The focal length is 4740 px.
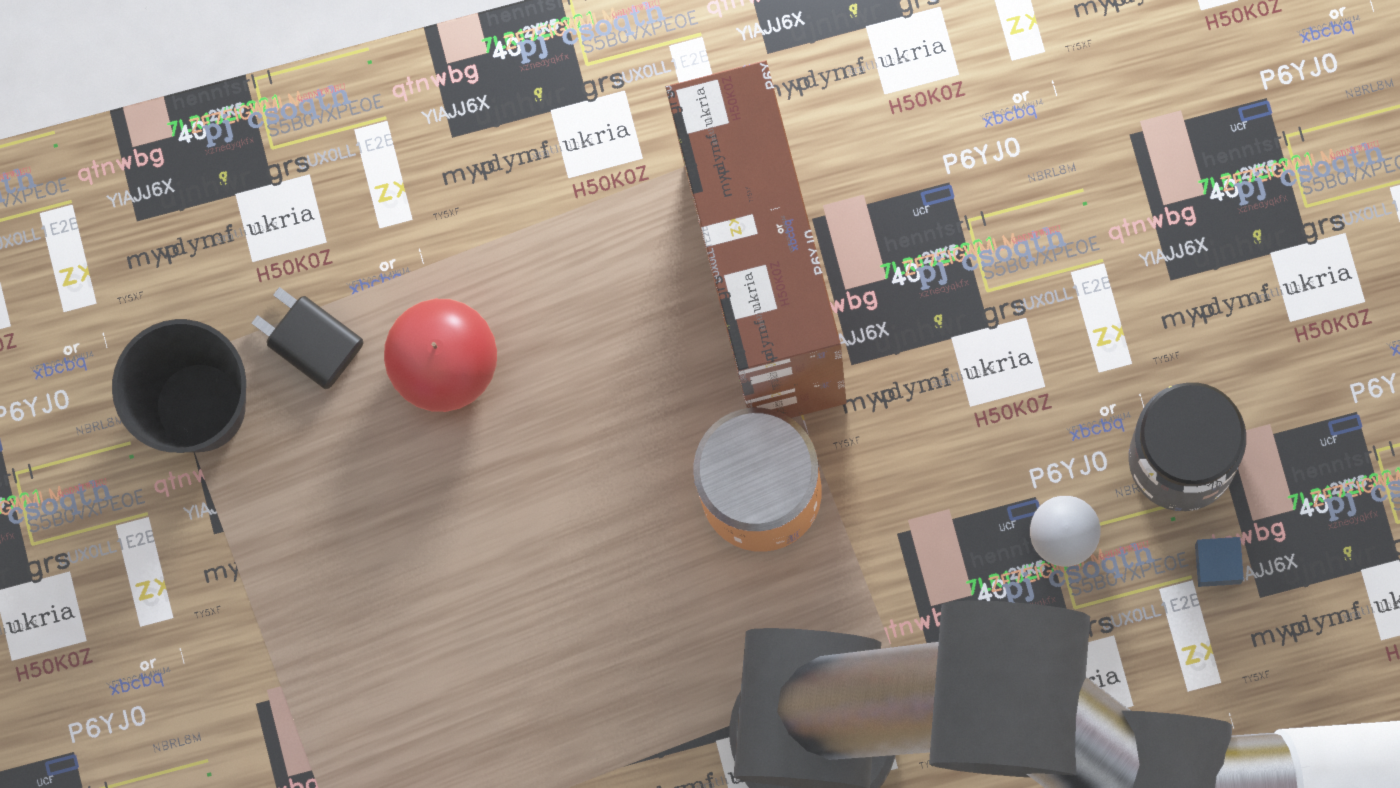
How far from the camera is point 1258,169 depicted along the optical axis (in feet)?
9.60

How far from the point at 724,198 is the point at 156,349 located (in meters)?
0.40

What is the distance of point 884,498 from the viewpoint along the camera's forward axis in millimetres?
2906

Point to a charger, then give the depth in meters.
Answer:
[311, 339], 2.920 meters

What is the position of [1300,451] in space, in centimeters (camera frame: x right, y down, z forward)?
(36.7, 3.5, 289.9)

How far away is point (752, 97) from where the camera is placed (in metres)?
2.72

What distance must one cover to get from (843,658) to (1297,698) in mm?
383

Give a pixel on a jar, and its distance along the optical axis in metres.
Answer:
(1187, 446), 2.789 metres

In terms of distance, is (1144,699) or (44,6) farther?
(44,6)

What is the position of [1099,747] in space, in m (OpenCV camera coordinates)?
(0.207, 0.183, 2.453)

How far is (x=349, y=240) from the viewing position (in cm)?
294.5

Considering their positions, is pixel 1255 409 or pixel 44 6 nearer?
pixel 1255 409

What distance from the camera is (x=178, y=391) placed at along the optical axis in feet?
9.62

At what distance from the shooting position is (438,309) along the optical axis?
9.447 feet

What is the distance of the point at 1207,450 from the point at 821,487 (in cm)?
25.0

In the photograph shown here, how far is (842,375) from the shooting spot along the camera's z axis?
2803 mm

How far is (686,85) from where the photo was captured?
107.02 inches

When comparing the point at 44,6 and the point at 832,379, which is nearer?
the point at 832,379

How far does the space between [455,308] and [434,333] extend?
0.02 meters
